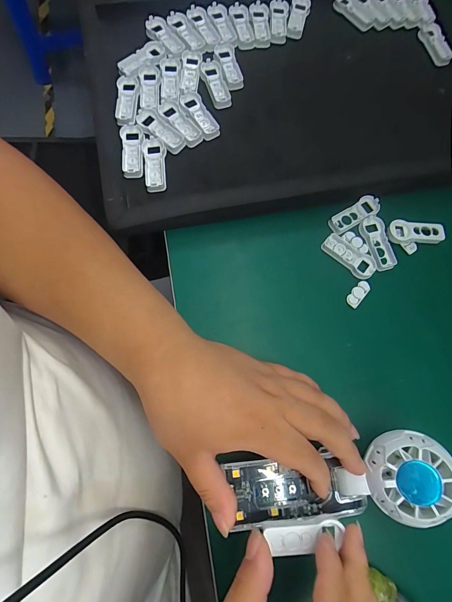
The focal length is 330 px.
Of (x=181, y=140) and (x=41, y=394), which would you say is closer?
(x=41, y=394)

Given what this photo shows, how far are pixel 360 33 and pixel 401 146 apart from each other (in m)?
0.175

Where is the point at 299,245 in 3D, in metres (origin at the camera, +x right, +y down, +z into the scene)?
(0.073, -0.055, 0.324)

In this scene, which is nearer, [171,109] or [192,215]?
[192,215]

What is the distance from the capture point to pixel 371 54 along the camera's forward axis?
385 mm

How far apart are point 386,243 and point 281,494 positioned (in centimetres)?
25.2

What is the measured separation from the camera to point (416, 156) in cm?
32.5

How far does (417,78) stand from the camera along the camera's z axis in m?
0.376

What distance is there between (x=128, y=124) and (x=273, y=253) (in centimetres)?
19.3

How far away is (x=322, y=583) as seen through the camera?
0.180 meters

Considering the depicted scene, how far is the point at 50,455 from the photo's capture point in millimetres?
221

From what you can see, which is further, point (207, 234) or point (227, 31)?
point (227, 31)

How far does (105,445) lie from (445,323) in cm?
38.7

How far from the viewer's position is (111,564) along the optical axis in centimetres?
23.8

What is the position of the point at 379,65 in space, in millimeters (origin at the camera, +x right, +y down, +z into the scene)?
(174, -267, 378)

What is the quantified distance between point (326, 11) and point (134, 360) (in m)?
0.458

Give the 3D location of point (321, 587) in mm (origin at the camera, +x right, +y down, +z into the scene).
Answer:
(55, 164, 179)

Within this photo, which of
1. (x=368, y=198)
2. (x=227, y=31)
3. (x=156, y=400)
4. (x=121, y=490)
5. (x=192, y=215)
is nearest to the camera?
(x=156, y=400)

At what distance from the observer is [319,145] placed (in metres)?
0.330

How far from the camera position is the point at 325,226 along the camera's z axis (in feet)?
1.076

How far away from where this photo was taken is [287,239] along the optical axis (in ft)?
1.062

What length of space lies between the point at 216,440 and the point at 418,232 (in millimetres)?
283

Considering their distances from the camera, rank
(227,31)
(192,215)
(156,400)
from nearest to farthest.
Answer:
1. (156,400)
2. (192,215)
3. (227,31)
